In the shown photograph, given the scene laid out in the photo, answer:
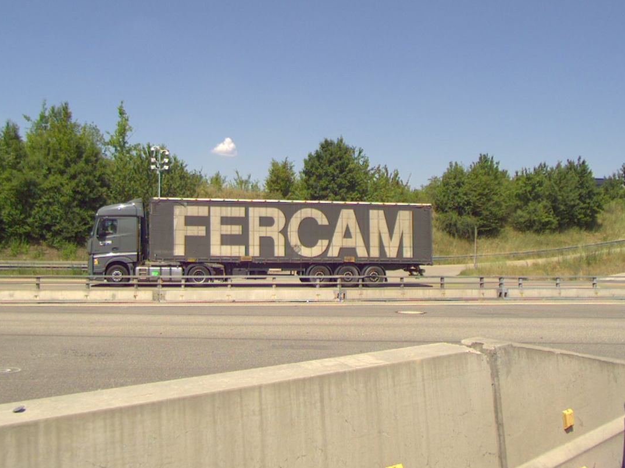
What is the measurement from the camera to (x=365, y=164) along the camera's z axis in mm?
56106

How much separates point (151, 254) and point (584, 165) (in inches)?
2290

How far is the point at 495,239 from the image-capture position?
193ft

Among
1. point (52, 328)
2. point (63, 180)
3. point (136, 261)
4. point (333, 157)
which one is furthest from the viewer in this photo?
point (333, 157)

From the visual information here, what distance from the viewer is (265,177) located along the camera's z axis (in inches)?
2107

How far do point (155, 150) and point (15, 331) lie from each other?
3356 cm

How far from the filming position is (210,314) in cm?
1277

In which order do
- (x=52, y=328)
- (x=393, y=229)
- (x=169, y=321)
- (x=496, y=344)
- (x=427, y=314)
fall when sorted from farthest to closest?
(x=393, y=229), (x=427, y=314), (x=169, y=321), (x=52, y=328), (x=496, y=344)

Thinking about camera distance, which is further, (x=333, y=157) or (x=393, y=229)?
(x=333, y=157)

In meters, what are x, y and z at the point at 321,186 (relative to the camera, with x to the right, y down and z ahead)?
(0.76, -4.02, 50.95)

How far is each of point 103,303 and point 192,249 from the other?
10.9 meters

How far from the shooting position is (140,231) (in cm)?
2549

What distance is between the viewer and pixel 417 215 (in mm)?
28836

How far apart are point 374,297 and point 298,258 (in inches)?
362

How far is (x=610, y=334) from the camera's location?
1000cm

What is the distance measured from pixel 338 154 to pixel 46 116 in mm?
24734

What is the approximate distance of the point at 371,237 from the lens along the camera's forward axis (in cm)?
2820

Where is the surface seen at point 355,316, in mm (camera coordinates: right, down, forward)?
(916, 1741, 12745)

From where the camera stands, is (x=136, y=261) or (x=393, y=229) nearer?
(x=136, y=261)

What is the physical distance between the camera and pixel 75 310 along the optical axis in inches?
513

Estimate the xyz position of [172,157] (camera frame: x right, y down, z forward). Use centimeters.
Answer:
(-1008, -535, 4048)

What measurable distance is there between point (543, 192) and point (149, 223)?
50.9 metres
